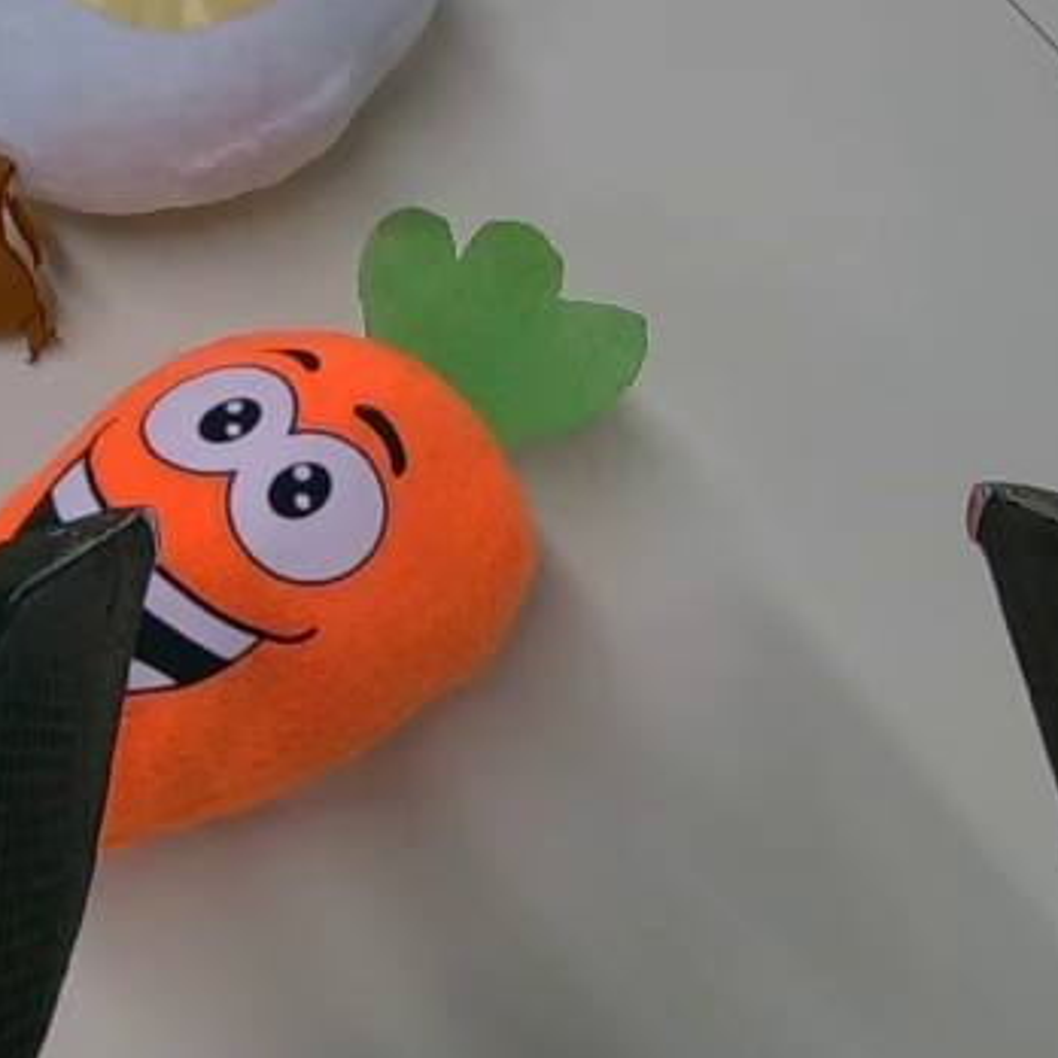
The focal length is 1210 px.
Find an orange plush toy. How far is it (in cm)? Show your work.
Pixel: (326, 478)
Endpoints: (218, 345), (443, 688)
Size in the image = sqrt((443 - 218)**2 + (688 - 345)**2) = 410 px
Real size ~ 6.0 cm
Depth = focal length * real size / size in the image = 1210 * 6.0 / 410 = 17.7 cm
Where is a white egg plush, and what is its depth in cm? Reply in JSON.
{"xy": [183, 28], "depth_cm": 19.7}
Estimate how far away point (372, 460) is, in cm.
16.7
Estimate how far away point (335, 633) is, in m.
0.158
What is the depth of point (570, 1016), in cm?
17.3
